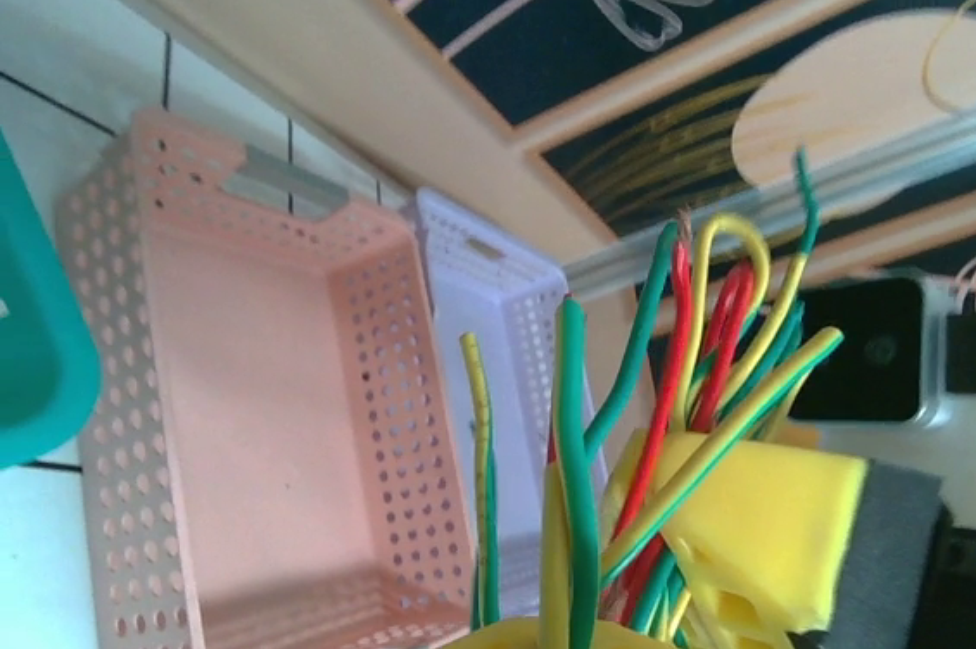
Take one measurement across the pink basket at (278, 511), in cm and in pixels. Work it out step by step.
Real size ≈ 21.3 cm
Edge pixels: (80, 441), (444, 403)
Apparent size = √((444 - 80)² + (441 - 403)²) = 366 px
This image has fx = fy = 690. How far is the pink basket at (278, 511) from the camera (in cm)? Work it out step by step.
Distance = focal length × real size / apparent size = 690 × 21.3 / 366 = 40.2 cm
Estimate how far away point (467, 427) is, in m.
0.636
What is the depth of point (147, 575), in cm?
29.6
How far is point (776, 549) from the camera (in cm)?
11.7
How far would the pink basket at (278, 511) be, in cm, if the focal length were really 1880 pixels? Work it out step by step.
Distance = focal length × real size / apparent size = 1880 × 21.3 / 366 = 109.4 cm
